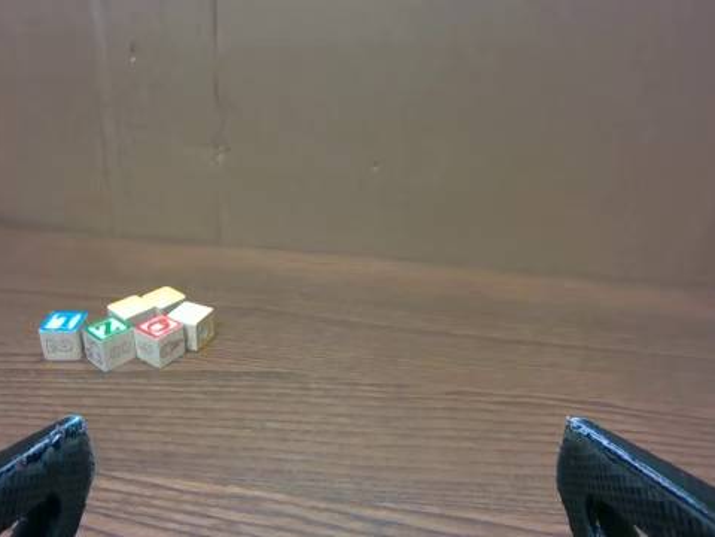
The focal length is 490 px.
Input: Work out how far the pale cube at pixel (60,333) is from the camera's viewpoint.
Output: The distance from the camera to the pale cube at pixel (60,333) comes out to 0.393 meters.
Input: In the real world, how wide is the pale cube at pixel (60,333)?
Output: The width of the pale cube at pixel (60,333) is 0.033 meters.
